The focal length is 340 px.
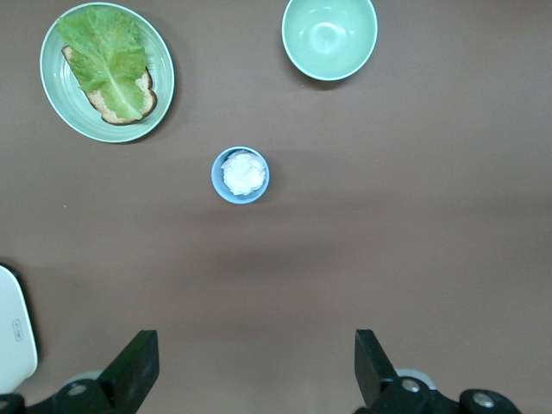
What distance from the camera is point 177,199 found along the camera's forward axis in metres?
0.568

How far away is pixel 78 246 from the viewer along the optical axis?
1.912 ft

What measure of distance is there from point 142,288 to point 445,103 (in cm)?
60.9

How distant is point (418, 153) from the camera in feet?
1.829

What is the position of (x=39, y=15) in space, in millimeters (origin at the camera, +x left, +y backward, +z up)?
(363, -504, 297)

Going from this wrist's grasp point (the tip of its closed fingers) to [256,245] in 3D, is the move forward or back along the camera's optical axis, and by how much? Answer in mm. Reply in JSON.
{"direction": "forward", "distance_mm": 423}

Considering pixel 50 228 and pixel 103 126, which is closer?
pixel 103 126

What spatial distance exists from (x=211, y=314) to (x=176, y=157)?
289 mm

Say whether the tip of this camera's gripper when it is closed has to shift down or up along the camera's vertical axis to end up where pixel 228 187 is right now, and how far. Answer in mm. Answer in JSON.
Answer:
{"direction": "up", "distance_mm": 98}

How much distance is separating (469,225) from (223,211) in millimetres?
432

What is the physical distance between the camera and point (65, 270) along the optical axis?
0.592 meters

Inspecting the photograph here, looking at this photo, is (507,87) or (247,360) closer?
(507,87)

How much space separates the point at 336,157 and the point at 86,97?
0.409m

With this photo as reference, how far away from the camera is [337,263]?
597 millimetres

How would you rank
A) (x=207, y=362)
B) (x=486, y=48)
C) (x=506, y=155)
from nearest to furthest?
(x=486, y=48)
(x=506, y=155)
(x=207, y=362)

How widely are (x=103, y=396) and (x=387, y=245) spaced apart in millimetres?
547

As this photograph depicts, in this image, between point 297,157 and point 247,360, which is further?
point 247,360

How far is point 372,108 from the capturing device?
54.1 cm

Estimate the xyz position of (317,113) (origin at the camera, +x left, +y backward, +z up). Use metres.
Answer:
(-0.063, -0.541, 0.158)

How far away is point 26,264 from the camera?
589mm

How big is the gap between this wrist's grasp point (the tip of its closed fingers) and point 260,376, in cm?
54.6

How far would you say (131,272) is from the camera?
0.595 meters

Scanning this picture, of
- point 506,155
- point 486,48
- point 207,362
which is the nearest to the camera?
point 486,48

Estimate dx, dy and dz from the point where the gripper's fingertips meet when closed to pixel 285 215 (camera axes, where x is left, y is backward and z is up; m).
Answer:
(-0.021, -0.412, 0.055)

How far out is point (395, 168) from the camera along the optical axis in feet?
1.845

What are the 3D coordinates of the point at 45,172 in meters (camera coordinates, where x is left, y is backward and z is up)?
(0.391, -0.555, 0.065)

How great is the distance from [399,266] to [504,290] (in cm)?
20.6
